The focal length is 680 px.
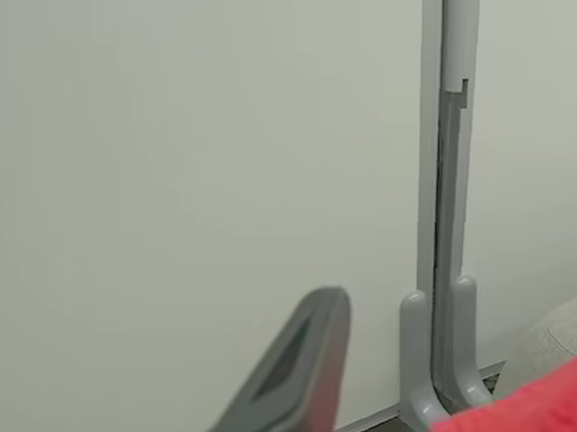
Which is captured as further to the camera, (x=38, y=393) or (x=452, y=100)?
(x=452, y=100)

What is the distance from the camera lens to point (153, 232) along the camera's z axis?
67.5 centimetres

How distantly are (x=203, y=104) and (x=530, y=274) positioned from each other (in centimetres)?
51.2

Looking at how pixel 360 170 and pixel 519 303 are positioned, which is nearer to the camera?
pixel 360 170

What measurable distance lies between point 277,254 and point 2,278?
0.782 feet

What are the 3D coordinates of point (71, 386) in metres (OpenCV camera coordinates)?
(-0.190, 0.157, 0.688)

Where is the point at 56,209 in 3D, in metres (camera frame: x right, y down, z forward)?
(-0.183, -0.004, 0.637)

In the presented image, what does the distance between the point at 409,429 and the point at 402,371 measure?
12.9 centimetres

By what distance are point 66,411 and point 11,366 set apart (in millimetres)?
69

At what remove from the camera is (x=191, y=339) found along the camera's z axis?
726 mm

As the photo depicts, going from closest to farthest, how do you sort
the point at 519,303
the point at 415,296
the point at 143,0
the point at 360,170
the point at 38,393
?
the point at 143,0
the point at 38,393
the point at 360,170
the point at 415,296
the point at 519,303

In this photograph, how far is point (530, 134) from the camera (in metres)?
0.827

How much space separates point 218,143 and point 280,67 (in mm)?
92

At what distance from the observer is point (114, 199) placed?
2.143 ft

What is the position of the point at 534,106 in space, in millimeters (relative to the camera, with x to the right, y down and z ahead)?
(304, -142, 816)

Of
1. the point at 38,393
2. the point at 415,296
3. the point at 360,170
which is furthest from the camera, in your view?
the point at 415,296

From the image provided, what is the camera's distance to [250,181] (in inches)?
27.53

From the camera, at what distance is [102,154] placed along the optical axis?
25.08 inches

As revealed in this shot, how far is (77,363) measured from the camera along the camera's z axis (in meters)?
0.683

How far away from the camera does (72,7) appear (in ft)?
1.955

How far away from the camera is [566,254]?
933mm

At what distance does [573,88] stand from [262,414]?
85.5cm

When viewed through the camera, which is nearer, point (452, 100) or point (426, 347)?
point (452, 100)
